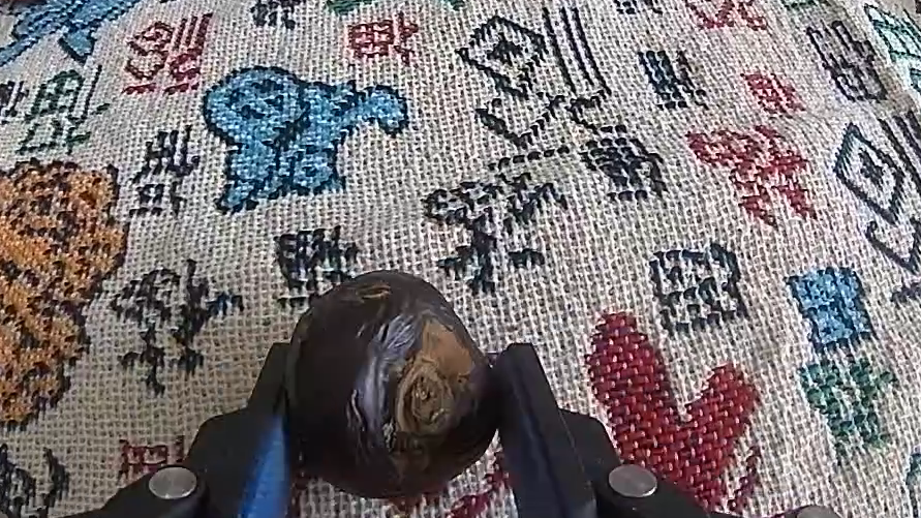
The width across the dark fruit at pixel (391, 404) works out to 3.5 cm.
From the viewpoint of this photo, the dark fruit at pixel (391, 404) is 10.1 cm away.
